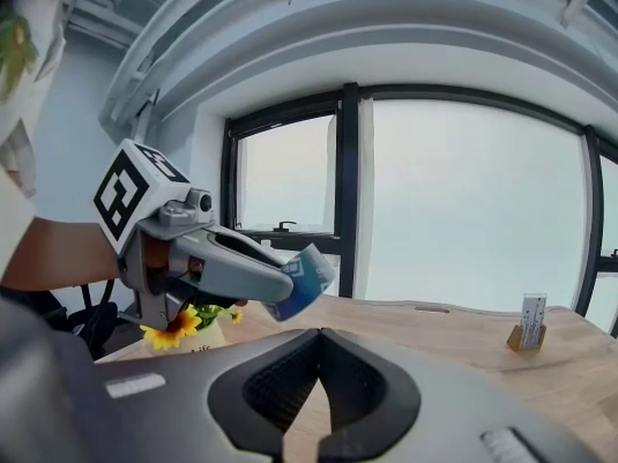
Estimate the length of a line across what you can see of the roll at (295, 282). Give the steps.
Real size ≈ 4.0 cm
Edge pixels: (282, 268), (312, 301)
Size in pixels = sqrt((312 - 282)^2 + (301 - 268)^2) = 45 px
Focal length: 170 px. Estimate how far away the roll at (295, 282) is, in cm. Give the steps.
Depth = focal length * real size / size in pixels = 170 * 4.0 / 45 = 15.1 cm
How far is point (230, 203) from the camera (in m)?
1.145
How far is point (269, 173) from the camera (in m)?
1.073
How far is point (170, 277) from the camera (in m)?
0.120
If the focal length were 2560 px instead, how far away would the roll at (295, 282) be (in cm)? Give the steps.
Depth = focal length * real size / size in pixels = 2560 * 4.0 / 45 = 227.6 cm
